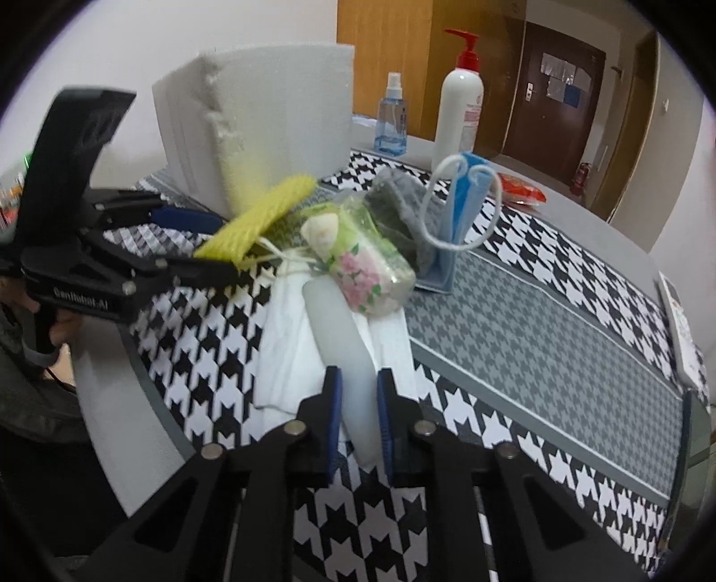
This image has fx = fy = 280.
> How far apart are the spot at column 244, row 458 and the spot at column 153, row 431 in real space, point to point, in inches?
Approximately 3.7 in.
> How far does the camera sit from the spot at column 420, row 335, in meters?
0.156 m or so.
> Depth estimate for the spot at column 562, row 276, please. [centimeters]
Estimated at 19.7 cm.
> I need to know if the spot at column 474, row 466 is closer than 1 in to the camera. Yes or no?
No
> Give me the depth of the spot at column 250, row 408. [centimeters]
Maybe 12.4 cm.
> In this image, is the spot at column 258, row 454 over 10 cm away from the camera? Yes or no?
No
